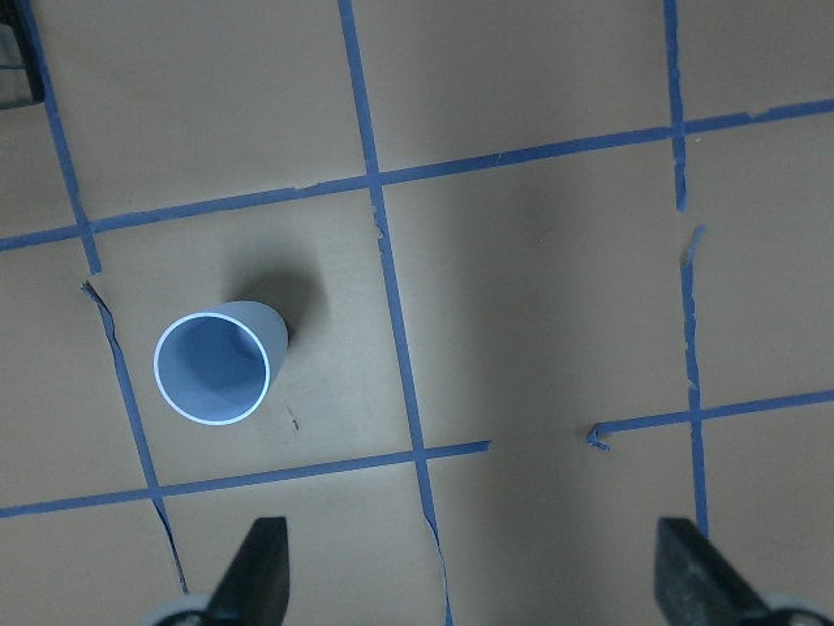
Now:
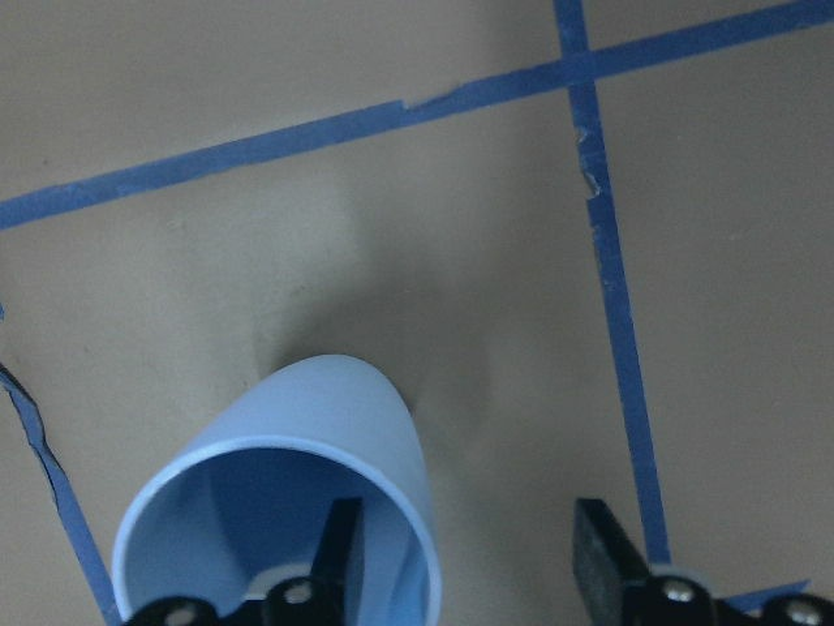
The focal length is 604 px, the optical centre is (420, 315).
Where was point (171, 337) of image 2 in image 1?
[180, 287]
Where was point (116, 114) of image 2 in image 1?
[164, 183]
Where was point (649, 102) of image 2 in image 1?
[406, 197]
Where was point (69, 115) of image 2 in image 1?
[143, 182]
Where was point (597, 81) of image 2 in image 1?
[382, 186]
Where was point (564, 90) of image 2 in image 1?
[367, 189]
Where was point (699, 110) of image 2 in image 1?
[429, 202]
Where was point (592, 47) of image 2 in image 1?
[380, 170]
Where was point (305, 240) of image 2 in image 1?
[246, 247]
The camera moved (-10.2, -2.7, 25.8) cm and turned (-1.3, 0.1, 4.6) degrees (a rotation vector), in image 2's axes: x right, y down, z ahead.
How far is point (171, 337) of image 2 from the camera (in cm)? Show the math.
Same point in image 1: (180, 287)
Lens distortion: small
With the camera's turn undone = (180, 287) rotated by (1.3, -0.1, -4.6) degrees = (177, 293)
Disparity in y = 293 - 337 = -44 px
Pixels from centre = 293 - 315 = -22 px
Depth = (focal length × move down - pixels from centre × move ahead) / disparity = (604 × (-2.7) - (-22) × 25.8) / (-44) = (-1630.8 - (-567.6)) / (-44) = -1063.2 / (-44) = 24.2 cm
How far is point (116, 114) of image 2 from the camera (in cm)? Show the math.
Same point in image 1: (164, 183)
Lens distortion: small
With the camera's turn undone = (164, 183) rotated by (1.3, -0.1, -4.6) degrees = (151, 190)
Disparity in y = 190 - 114 = 76 px
Pixels from centre = 190 - 315 = -125 px
Depth = (focal length × move down - pixels from centre × move ahead) / disparity = (604 × (-2.7) - (-125) × 25.8) / 76 = (-1630.8 - (-3225)) / 76 = 1594.2 / 76 = 21.0 cm
